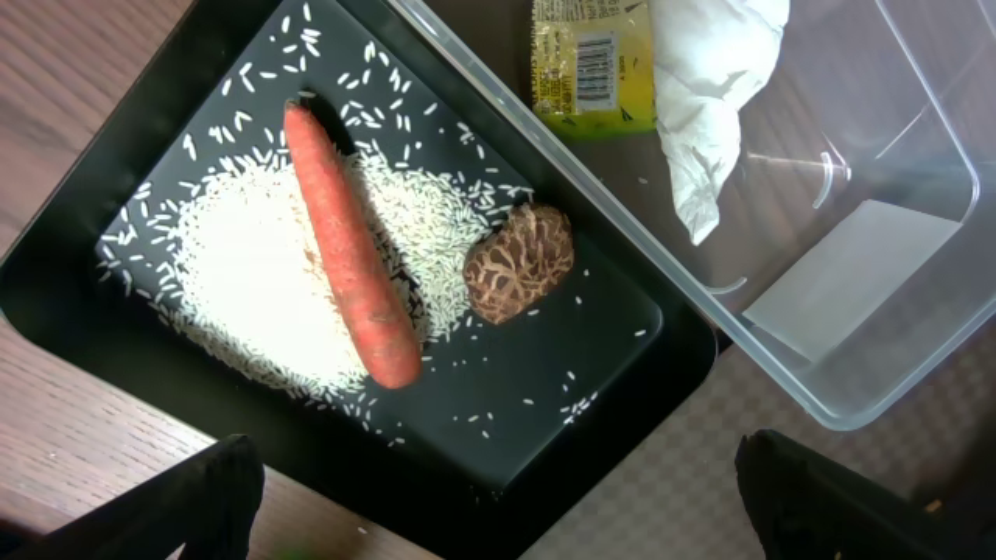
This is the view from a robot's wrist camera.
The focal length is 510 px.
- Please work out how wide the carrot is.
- 0.024 m
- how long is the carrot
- 0.132 m
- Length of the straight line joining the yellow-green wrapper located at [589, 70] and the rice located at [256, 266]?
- 0.175 m
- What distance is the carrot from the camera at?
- 0.221 m
